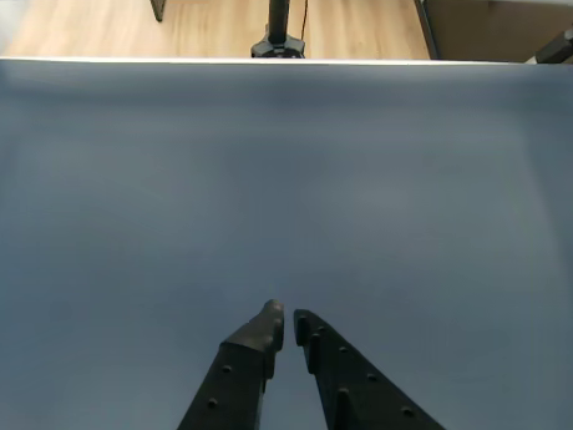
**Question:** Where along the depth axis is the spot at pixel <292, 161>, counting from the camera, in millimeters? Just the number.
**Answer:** 234

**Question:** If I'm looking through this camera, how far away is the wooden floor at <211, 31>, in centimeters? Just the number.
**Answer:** 125

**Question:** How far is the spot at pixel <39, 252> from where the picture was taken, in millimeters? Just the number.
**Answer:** 188

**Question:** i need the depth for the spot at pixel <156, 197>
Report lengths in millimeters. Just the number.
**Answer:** 212

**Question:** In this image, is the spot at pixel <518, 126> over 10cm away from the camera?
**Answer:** yes

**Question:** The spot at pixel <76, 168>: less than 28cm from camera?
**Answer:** yes

